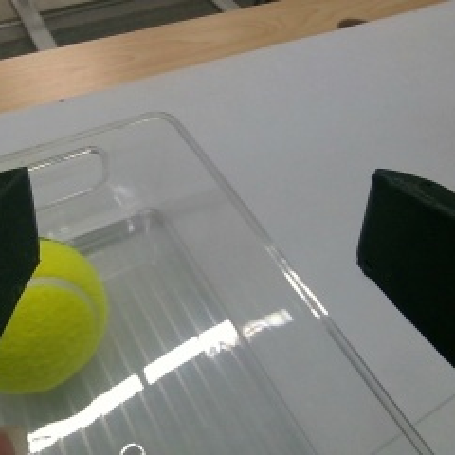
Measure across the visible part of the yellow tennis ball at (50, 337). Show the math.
Real span ~ 5.7 cm
Endpoints: (28, 393), (83, 258)
Span in the image = sqrt((83 - 28)**2 + (393 - 258)**2) = 146 px
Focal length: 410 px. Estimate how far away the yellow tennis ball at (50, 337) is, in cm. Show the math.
Distance = focal length * real span / span in the image = 410 * 5.7 / 146 = 16.0 cm
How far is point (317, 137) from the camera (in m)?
0.314
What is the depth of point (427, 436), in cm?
19.2
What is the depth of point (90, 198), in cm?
25.8
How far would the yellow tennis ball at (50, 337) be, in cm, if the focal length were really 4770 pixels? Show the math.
Distance = focal length * real span / span in the image = 4770 * 5.7 / 146 = 186.2 cm
